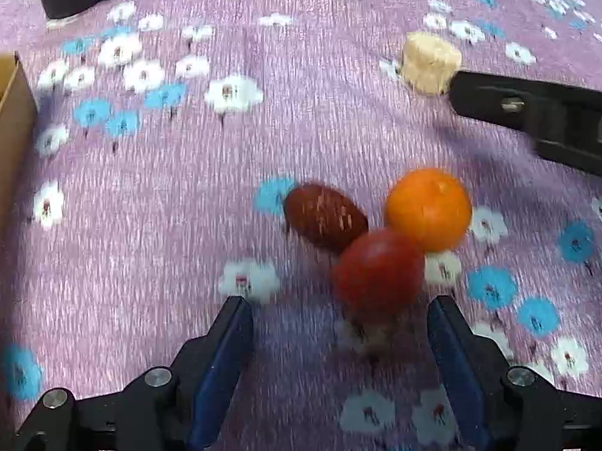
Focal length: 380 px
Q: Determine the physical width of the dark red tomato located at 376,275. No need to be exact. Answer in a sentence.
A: My estimate is 3 centimetres.
